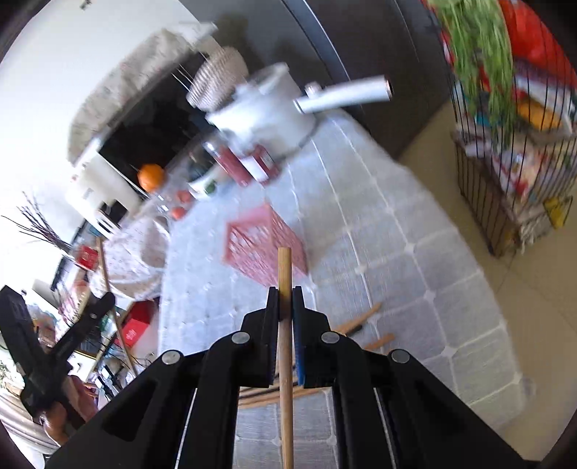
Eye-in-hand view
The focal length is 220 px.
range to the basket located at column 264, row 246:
26.6 cm
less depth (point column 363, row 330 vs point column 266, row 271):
point column 363, row 330
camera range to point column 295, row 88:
44.3 cm
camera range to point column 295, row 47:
48.8 cm
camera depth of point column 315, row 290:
30.7 cm
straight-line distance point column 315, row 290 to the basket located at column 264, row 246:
10.1 cm
